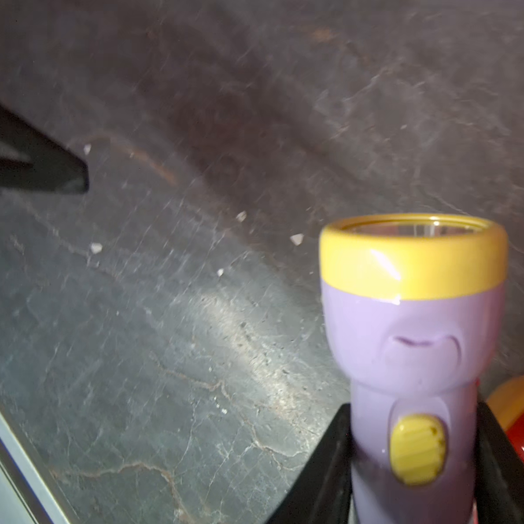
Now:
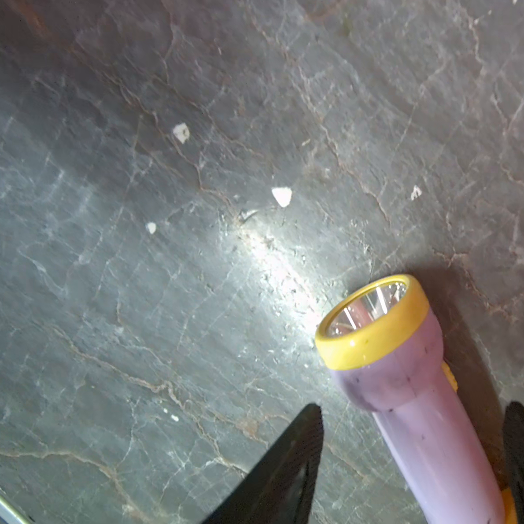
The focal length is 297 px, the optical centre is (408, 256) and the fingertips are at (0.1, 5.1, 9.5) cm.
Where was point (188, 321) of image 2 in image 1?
[238, 330]
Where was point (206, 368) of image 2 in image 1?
[248, 363]
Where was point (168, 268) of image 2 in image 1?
[229, 295]
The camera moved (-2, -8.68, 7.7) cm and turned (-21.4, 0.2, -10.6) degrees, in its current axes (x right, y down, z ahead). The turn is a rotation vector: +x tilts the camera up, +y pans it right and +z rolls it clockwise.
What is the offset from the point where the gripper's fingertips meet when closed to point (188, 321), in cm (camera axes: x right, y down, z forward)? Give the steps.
Same point in image 1: (238, 330)
Lens distortion: small
With the camera's turn undone = (238, 330) rotated by (21.4, -0.2, 10.6) degrees = (237, 185)
Parallax in y = 185 - 321 = -136 px
Pixels from centre = 185 - 256 = -71 px
Depth = (focal length * move down - pixels from centre * move ahead) / parallax = (297 * (-8.68) - (-71) * 7.7) / (-136) = (-2577.96 - (-546.7)) / (-136) = -2031.26 / (-136) = 14.9 cm
Right of the camera ~ -11.0 cm
Down from the camera ~ 3.1 cm
Offset = (right, down, depth) - fingertips = (-11.0, 3.1, 14.9) - (0.1, 5.1, 9.5) = (-11.1, -2.0, 5.4) cm
Would the fingertips close on that exact spot? no
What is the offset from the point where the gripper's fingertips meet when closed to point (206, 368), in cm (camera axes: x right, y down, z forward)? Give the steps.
Same point in image 1: (248, 363)
Lens distortion: small
With the camera's turn undone = (248, 363) rotated by (21.4, -0.2, 10.6) degrees = (247, 219)
Parallax in y = 219 - 368 = -149 px
Pixels from centre = 219 - 256 = -37 px
Depth = (focal length * move down - pixels from centre * move ahead) / parallax = (297 * (-8.68) - (-37) * 7.7) / (-149) = (-2577.96 - (-284.9)) / (-149) = -2293.06 / (-149) = 15.4 cm
Right of the camera ~ -10.5 cm
Down from the camera ~ 5.4 cm
Offset = (right, down, depth) - fingertips = (-10.5, 5.4, 15.4) - (0.1, 5.1, 9.5) = (-10.6, 0.3, 5.9) cm
Would the fingertips close on that exact spot? no
